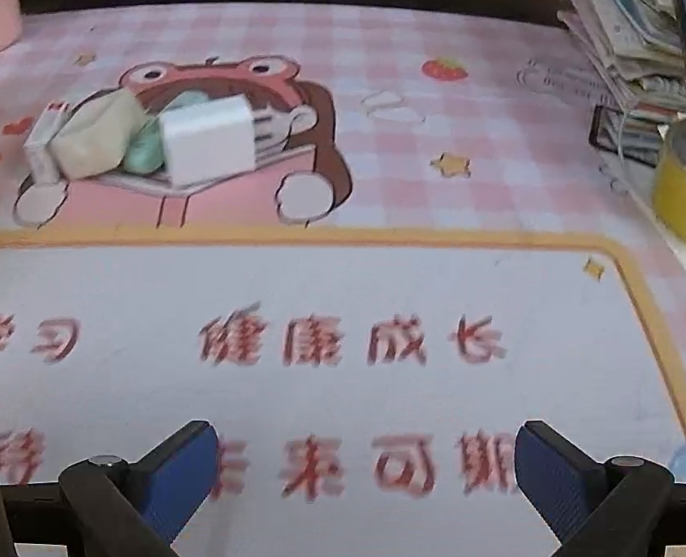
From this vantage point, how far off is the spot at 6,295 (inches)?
11.0
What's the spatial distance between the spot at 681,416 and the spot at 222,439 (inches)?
8.1
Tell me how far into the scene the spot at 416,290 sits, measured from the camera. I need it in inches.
11.6
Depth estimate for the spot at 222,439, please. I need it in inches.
9.2
